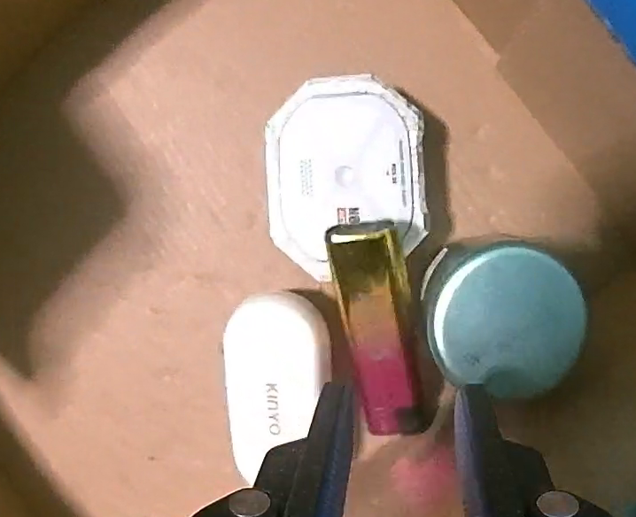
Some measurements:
From the viewpoint, the white octagonal box at 347,171 is farther than the teal round tin at 507,321 by approximately 4.5 centimetres.
In the depth comparison of the white oval case at 272,374 and the box floor at 117,224, the closer one is the white oval case.
From the look of it, the spot at 69,322 is 21.3 centimetres from the camera.
From the box floor at 117,224 to the teal round tin at 507,321 it is 15.2 centimetres.
